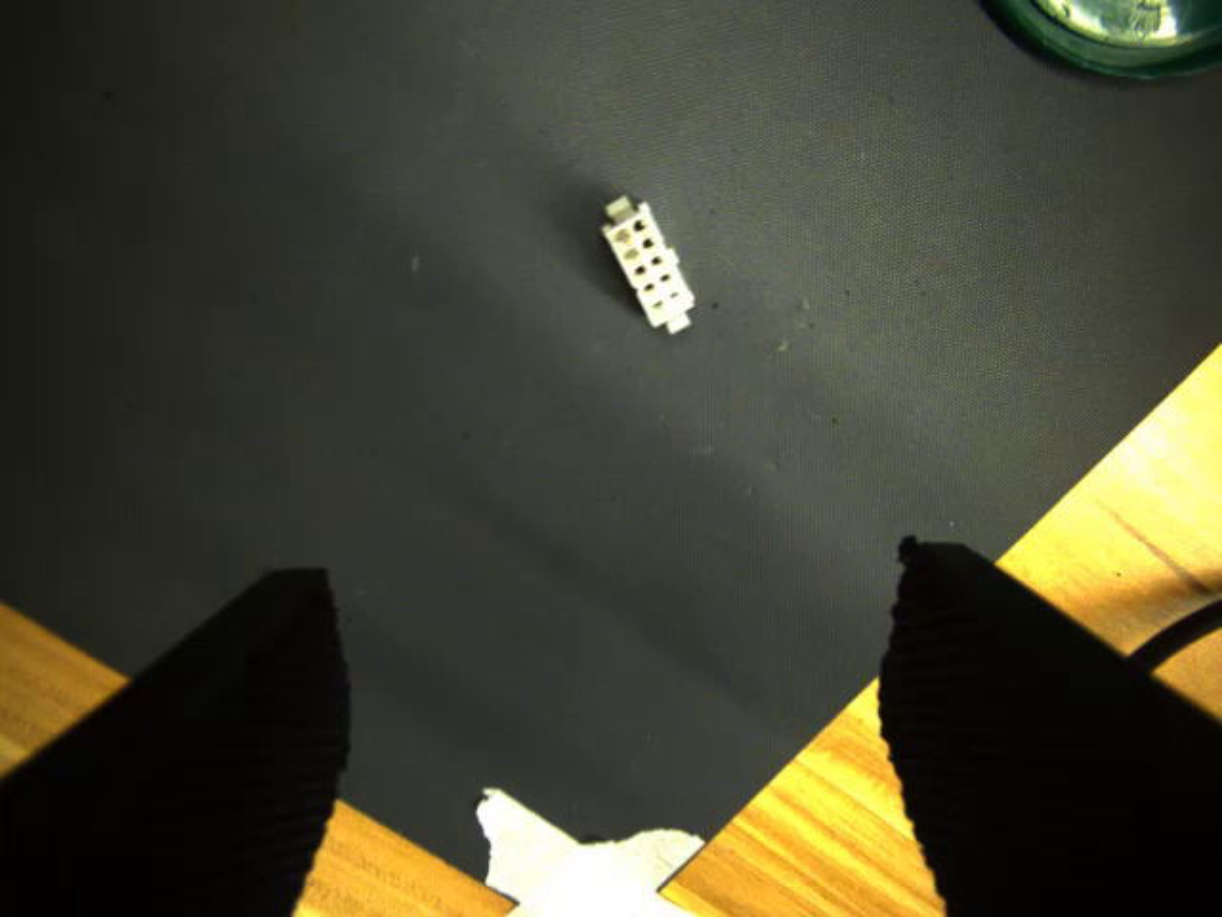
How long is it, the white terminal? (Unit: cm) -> 2.9
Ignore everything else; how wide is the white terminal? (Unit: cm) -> 1.1
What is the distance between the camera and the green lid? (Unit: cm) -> 22.0
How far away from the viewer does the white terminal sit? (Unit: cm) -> 22.9
